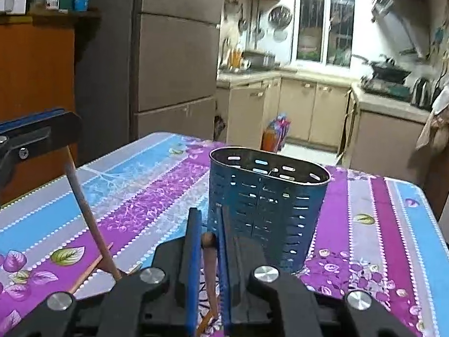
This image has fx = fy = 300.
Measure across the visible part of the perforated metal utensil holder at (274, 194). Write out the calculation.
True size ≈ 14.0 cm
Opposite edges: (209, 191), (316, 222)
Size in the image = √((316 − 209)² + (222 − 191)²) = 111 px
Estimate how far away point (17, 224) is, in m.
0.407
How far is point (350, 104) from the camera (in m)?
2.338
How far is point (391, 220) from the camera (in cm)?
48.2
